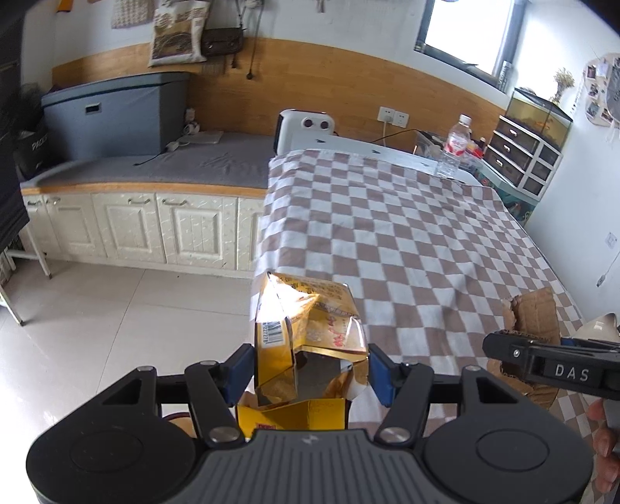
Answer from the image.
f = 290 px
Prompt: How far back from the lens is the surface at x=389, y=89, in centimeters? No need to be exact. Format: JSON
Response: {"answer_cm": 122}

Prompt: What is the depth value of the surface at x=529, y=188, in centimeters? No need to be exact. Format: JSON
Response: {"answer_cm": 102}

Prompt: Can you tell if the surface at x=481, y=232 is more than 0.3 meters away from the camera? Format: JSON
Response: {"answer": true}

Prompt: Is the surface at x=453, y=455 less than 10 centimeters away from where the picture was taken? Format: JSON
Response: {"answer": true}

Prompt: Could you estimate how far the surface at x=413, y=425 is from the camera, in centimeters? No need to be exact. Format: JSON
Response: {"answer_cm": 6}

